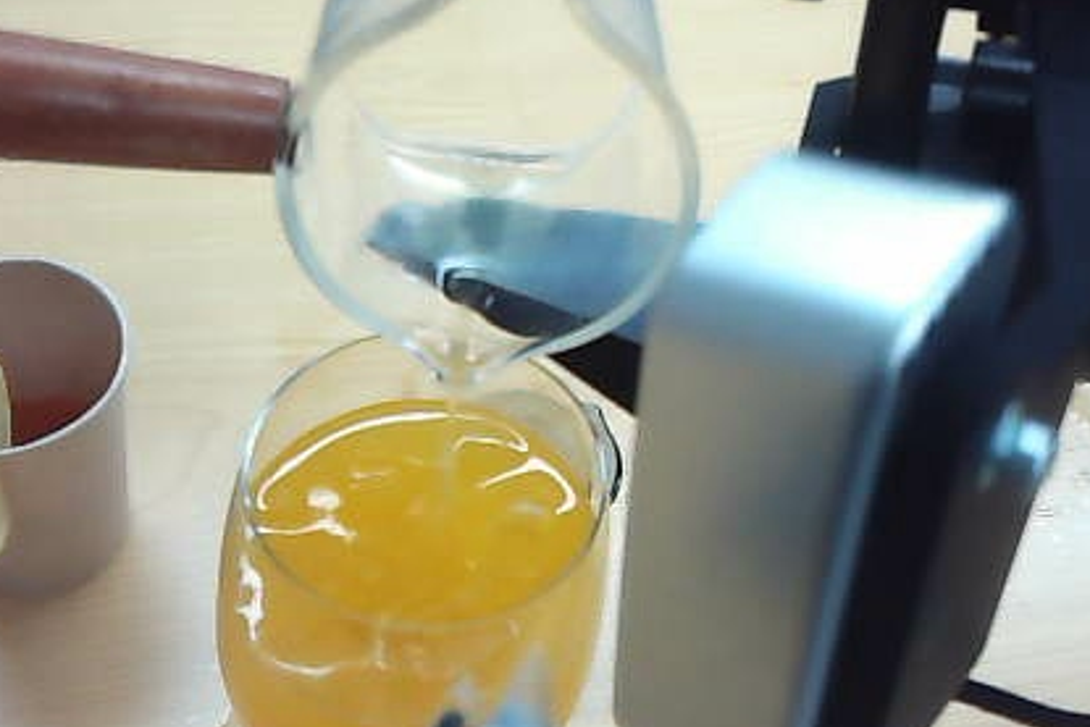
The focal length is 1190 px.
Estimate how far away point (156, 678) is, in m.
0.38
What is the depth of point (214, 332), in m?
0.48
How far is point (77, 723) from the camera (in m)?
0.36
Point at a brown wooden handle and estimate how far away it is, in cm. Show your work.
Position in the image: (24, 98)
Endpoints: (109, 163), (120, 51)
Apparent size = √((120 − 109)² + (163 − 51)²) = 113 px
Actual size ≈ 1.6 cm
Distance = focal length × actual size / apparent size = 1190 × 1.6 / 113 = 16.8 cm
